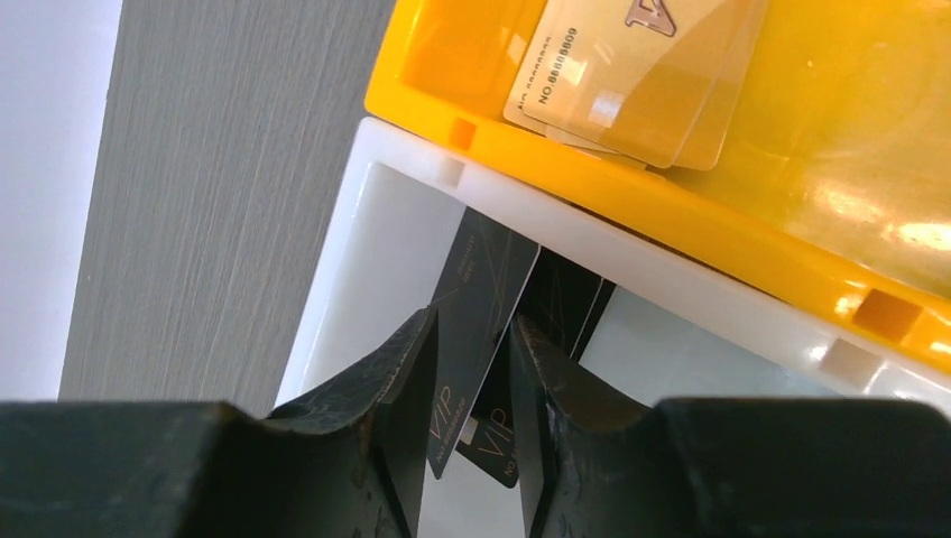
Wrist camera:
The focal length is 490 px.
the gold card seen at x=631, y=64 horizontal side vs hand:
right
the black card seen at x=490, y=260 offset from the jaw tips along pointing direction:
0.02 m
